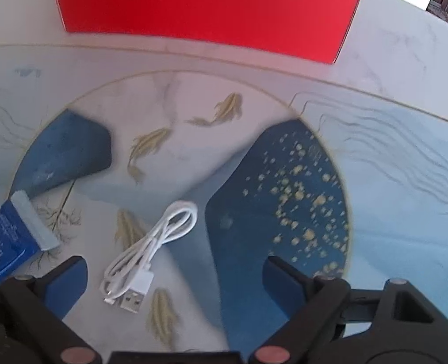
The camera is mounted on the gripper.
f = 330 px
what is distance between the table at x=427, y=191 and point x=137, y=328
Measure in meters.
Around 0.250 meters.
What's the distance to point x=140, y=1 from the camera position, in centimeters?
I'd say 26.0 centimeters.
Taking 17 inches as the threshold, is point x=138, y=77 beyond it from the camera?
no
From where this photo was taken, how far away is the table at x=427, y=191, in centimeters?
Somewhere near 24.6 centimeters.
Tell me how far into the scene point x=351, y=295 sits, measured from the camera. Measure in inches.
Roughly 3.4 inches from the viewpoint.
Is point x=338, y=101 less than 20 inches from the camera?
yes
